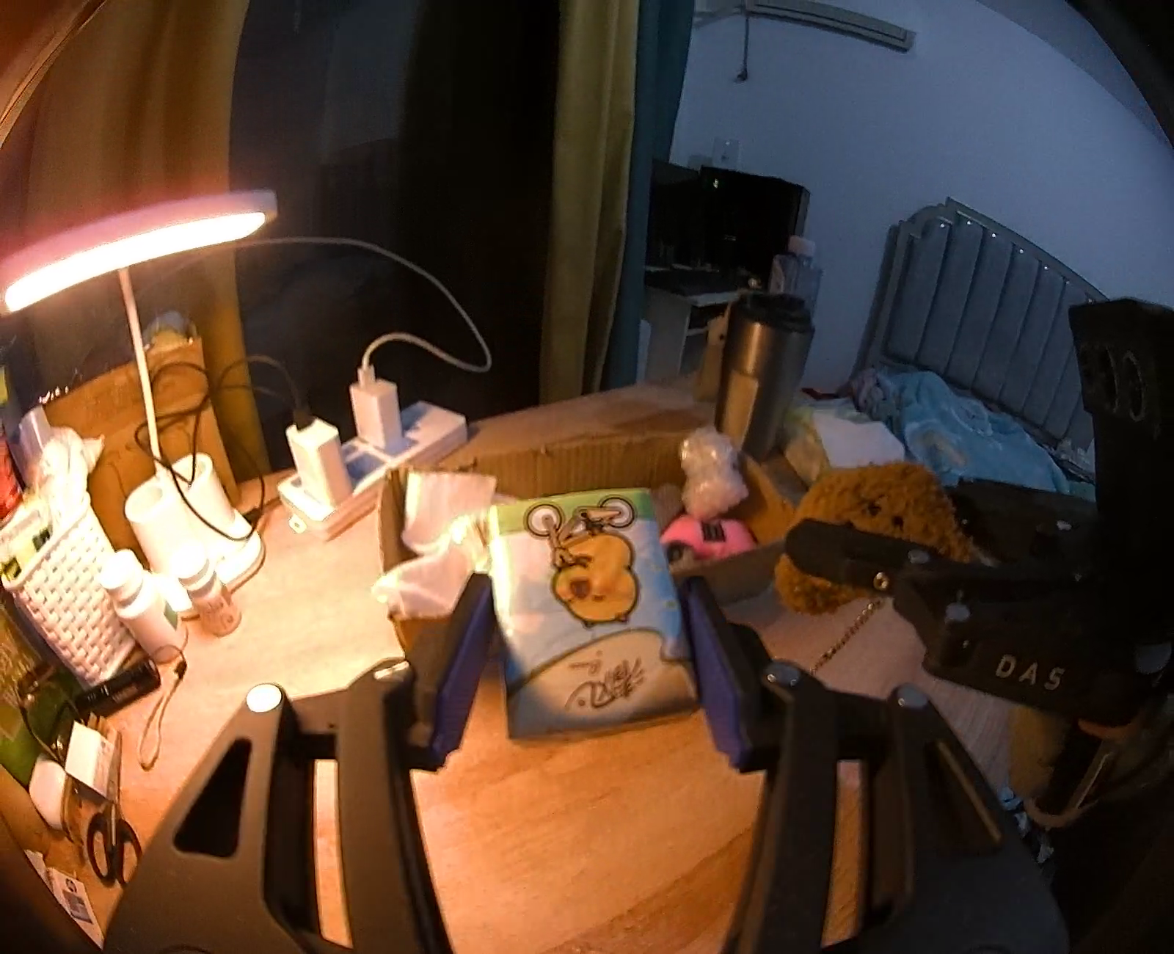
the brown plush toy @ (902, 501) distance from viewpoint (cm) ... 12.7
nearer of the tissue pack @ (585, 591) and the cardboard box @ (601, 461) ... tissue pack
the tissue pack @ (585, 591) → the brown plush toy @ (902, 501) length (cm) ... 11.3
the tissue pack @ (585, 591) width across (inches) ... 1.7
